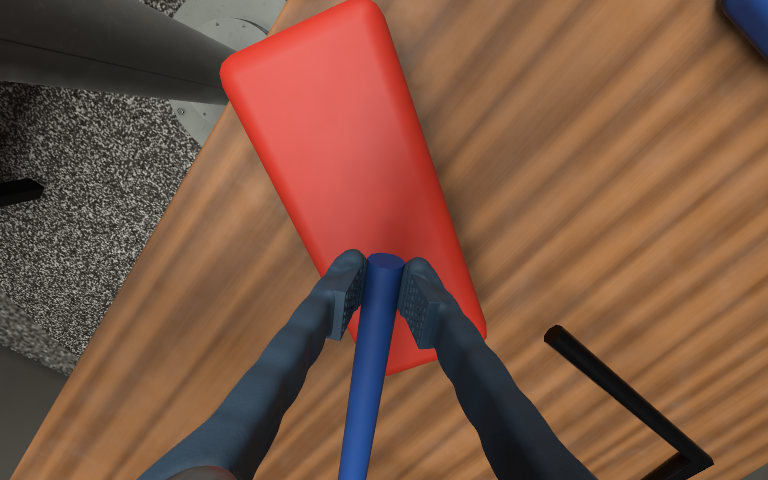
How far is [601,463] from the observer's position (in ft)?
1.675

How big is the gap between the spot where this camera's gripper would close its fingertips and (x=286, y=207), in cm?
14.6

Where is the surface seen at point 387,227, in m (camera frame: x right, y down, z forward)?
(0.003, -0.011, 0.283)

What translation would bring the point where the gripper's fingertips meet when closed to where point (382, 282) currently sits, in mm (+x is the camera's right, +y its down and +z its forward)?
(0, -1, -16)

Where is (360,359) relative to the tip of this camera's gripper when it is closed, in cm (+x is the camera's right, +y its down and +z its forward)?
(-1.2, 4.5, 0.4)

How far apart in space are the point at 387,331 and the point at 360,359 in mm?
24

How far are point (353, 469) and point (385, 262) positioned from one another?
14.8 cm

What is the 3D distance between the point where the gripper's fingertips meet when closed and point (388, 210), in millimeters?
113

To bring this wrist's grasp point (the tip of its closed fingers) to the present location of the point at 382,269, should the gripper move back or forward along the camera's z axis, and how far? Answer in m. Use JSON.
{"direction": "back", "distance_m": 0.018}

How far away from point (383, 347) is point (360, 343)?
13mm

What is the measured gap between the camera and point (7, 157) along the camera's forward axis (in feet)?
3.747

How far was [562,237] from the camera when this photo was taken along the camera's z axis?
37.5 centimetres

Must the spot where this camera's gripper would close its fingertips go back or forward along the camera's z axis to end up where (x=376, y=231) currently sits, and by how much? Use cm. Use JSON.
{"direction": "forward", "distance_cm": 10.8}

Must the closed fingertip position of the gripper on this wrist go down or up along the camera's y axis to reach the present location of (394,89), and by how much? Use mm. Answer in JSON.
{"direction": "up", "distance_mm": 138}

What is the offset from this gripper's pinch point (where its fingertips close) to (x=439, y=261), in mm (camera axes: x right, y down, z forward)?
(52, -2, 119)

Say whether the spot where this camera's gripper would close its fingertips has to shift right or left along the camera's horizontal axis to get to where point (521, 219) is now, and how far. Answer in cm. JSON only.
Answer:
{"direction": "right", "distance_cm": 15.9}

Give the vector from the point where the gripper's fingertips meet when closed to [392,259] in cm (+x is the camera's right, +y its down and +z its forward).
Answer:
(0.5, -1.2, -0.7)

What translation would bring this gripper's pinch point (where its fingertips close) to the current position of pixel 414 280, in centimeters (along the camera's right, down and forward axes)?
(1.6, -0.2, -2.1)

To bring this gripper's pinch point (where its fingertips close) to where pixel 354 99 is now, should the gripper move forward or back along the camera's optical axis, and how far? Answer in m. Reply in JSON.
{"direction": "forward", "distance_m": 0.071}

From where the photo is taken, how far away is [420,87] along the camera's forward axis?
317 mm
